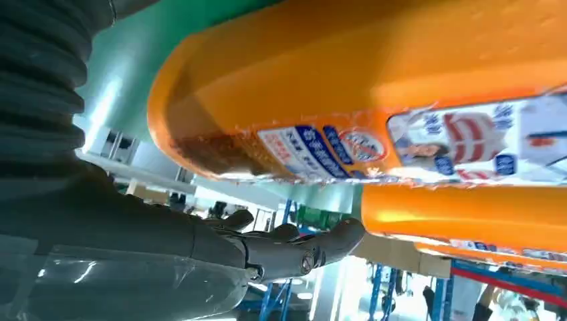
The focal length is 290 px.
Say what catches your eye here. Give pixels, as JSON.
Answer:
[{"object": "bottle", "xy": [374, 99]}]

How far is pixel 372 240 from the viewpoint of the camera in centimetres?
73.0
